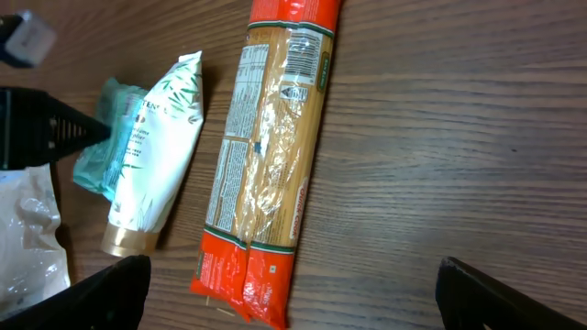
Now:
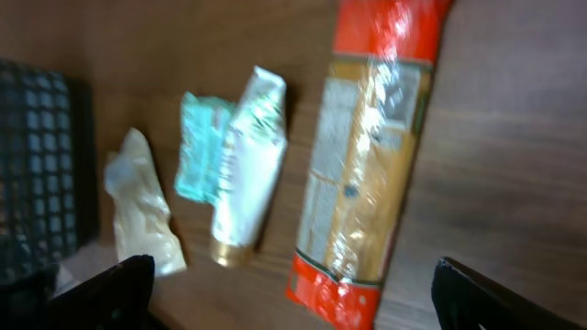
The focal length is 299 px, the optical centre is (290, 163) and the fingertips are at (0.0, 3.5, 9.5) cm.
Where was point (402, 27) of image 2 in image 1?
out of view
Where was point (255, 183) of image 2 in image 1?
[165, 160]
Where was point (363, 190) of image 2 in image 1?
[272, 142]
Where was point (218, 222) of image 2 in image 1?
[117, 203]
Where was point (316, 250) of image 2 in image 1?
[225, 218]
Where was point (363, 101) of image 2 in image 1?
[274, 61]
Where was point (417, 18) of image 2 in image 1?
out of view
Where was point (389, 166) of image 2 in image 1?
[297, 116]
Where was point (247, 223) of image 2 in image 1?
[152, 203]
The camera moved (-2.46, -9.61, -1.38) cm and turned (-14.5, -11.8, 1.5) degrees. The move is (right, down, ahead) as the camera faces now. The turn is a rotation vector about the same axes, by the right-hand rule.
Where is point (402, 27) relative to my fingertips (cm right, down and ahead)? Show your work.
Same point in image 1: out of view, so can't triangulate
Depth ~ 20.8 cm
Right of the camera = (x - centre x) * depth / focal length = (402 - 290) * 20.8 / 299 = 7.8 cm
Down from the camera = (y - centre y) * depth / focal length = (27 - 163) * 20.8 / 299 = -9.5 cm
Offset = (right, down, depth) - fingertips = (7.8, -9.5, 20.8) - (0.0, 3.5, 9.5) = (7.8, -13.0, 11.3) cm
Between the fingers? no
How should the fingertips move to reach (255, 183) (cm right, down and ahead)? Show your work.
Same point in image 1: (165, 160)
Lens distortion: small
Corrected for the turn = (165, 160) rotated by (14.5, 11.8, -1.5) degrees = (229, 87)
Disparity in y = 87 - 183 = -96 px
Pixels from centre = 87 - 163 = -76 px
Depth = (focal length * move down - pixels from centre * move ahead) / disparity = (299 * (-9.61) - (-76) * (-1.38)) / (-96) = (-2873.39 - 104.88) / (-96) = -2978.27 / (-96) = 31.0 cm
Right of the camera = (x - centre x) * depth / focal length = (255 - 290) * 31.0 / 299 = -3.6 cm
Down from the camera = (y - centre y) * depth / focal length = (183 - 163) * 31.0 / 299 = 2.1 cm
Offset = (right, down, depth) - fingertips = (-3.6, 2.1, 31.0) - (0.0, 3.5, 9.5) = (-3.6, -1.4, 21.5) cm
Between the fingers? no
